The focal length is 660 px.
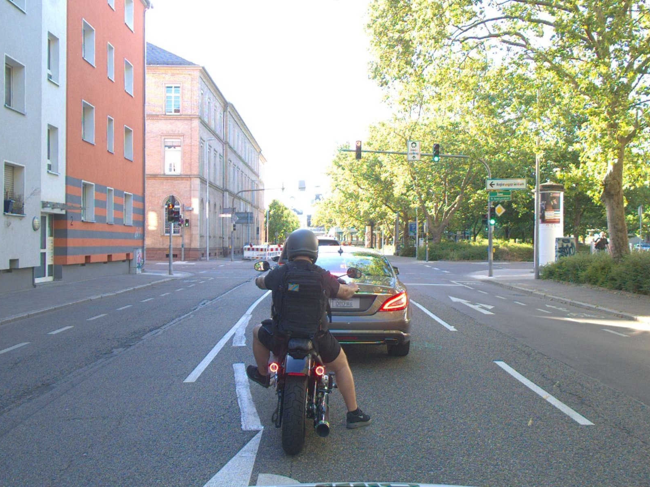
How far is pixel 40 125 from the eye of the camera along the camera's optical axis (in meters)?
19.7

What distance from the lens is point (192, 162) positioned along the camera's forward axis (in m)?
48.2

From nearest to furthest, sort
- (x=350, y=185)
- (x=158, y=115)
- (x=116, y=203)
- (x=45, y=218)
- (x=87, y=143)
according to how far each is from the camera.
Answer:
1. (x=45, y=218)
2. (x=87, y=143)
3. (x=116, y=203)
4. (x=158, y=115)
5. (x=350, y=185)

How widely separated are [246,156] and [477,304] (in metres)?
62.2

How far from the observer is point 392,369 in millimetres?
7883

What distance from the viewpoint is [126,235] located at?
2842cm

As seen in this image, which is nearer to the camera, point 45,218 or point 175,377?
point 175,377

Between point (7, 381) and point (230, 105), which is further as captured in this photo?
point (230, 105)

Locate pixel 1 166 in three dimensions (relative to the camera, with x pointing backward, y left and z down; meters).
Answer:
(-17.32, 8.49, -1.93)

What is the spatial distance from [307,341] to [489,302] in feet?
44.4

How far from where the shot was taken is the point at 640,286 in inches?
720

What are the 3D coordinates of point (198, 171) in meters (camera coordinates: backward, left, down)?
(-48.22, 9.33, -5.05)

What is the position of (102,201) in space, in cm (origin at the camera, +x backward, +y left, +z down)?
(-2536, 857, -155)

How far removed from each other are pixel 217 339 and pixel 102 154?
56.4ft

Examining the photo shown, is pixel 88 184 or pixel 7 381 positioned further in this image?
pixel 88 184

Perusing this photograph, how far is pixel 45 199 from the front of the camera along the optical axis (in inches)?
796

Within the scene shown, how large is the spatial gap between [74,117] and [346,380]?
66.6ft

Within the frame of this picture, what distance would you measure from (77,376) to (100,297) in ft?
36.2

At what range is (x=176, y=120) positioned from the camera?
158 feet

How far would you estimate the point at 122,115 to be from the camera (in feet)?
91.8

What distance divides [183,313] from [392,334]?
25.3ft

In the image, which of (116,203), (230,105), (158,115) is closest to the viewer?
(116,203)

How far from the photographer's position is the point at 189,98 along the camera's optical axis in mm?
48235
